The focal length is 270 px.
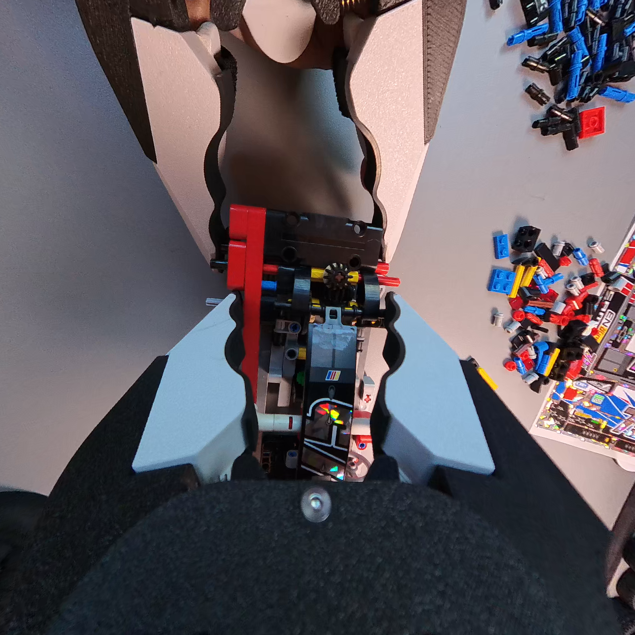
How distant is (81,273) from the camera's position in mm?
158

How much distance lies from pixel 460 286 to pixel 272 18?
6.95 inches

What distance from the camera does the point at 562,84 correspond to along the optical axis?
0.174 metres

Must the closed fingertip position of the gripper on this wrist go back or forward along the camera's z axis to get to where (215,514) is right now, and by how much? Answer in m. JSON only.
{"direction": "back", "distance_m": 0.105}

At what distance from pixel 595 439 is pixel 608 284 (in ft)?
0.453

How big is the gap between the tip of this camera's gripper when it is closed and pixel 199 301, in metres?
0.078

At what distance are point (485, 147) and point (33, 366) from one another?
32.0cm

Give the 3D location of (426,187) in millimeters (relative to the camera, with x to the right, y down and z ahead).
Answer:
(72, -86, 176)

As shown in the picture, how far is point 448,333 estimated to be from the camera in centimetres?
19.9

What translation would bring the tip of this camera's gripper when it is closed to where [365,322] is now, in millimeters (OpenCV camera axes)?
(25, 17, -15)

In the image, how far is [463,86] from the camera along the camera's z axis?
16.7cm

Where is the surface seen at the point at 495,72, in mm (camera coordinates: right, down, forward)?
(112, -154, 168)

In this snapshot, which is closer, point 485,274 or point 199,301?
point 199,301

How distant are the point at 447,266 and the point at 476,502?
0.544ft

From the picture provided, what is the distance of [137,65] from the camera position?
84 mm

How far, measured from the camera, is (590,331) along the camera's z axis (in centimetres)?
20.6

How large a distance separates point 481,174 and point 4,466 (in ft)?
1.205

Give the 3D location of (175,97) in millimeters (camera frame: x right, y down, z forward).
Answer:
(-48, -75, 91)

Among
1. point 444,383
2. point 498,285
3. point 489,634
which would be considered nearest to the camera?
point 489,634

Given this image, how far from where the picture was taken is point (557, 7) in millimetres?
160

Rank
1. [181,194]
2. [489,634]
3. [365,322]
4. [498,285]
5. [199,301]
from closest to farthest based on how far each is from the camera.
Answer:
[489,634] → [181,194] → [365,322] → [199,301] → [498,285]

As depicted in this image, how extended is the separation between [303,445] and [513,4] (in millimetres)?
281

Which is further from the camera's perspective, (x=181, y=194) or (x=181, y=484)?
(x=181, y=194)

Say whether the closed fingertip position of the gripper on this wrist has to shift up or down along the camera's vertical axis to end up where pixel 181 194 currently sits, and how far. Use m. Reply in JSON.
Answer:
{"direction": "up", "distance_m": 0.038}

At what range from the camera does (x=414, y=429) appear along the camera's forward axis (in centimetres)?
6.7

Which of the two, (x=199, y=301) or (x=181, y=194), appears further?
(x=199, y=301)

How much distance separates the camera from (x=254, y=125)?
0.156 m
